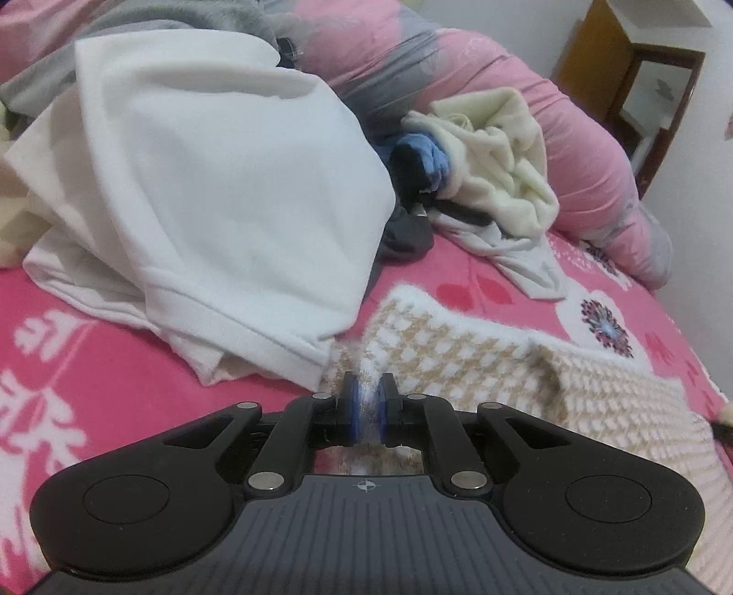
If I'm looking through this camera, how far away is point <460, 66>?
40 centimeters from the camera.
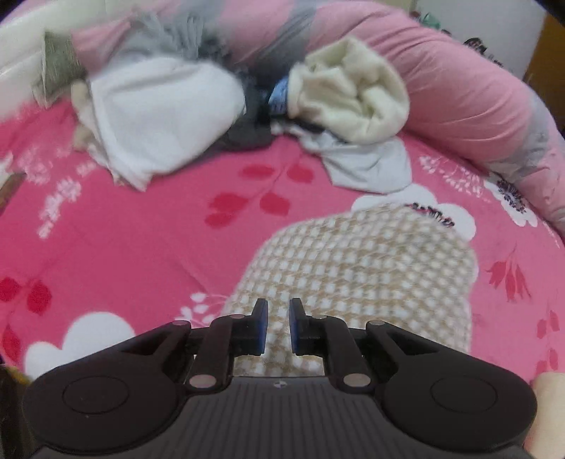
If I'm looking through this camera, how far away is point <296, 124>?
45 centimeters from the camera.
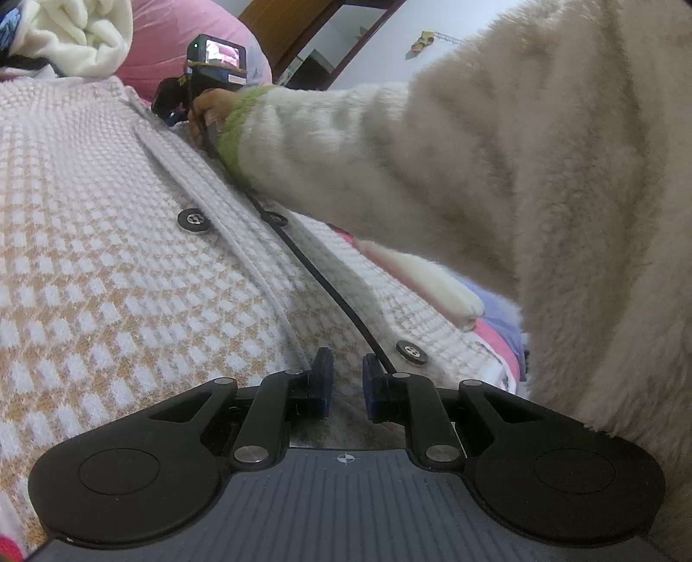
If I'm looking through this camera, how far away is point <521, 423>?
7 centimeters from the camera.
